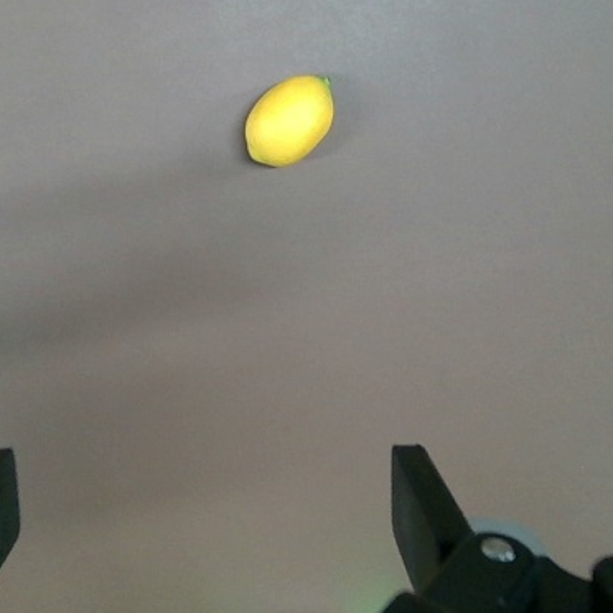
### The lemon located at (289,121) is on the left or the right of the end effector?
Right

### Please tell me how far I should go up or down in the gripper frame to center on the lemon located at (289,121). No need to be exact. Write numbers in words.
One hundred one millimetres up

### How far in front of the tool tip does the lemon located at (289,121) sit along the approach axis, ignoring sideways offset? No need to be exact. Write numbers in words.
Three hundred seventy-four millimetres

